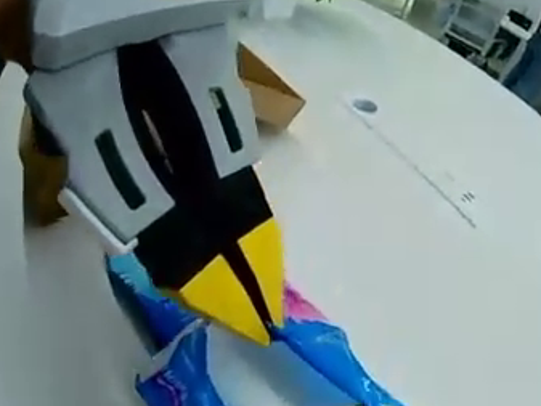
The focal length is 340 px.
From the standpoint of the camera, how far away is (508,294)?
28.0cm

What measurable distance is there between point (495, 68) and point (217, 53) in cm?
344.1

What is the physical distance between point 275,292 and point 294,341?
2.1 centimetres

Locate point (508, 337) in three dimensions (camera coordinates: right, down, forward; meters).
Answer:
(0.219, 0.127, 0.244)

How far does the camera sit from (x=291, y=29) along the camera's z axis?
28.23 inches

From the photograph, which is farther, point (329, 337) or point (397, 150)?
point (397, 150)

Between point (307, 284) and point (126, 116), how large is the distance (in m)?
0.213

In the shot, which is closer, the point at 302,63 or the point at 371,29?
the point at 302,63

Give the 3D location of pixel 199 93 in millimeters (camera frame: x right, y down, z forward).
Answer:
(-27, -39, 117)

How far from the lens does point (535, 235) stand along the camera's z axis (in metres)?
0.350

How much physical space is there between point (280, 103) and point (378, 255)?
194 millimetres

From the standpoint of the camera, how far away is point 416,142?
0.448 m

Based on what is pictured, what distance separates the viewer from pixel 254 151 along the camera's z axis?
0.130 metres

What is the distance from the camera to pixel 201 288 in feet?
0.361

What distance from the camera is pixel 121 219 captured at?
3.87 inches

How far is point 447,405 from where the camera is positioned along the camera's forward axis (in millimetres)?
202

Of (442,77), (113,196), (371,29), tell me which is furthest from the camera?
(371,29)

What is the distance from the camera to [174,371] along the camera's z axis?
0.140m

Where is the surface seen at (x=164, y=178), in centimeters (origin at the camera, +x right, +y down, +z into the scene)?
(-3.6, -0.9, 11.0)

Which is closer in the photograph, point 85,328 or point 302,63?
point 85,328

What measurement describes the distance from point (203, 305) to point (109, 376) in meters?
0.163

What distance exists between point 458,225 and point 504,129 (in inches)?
14.82

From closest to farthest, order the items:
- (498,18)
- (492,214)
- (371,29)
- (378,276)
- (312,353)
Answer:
1. (312,353)
2. (378,276)
3. (492,214)
4. (371,29)
5. (498,18)
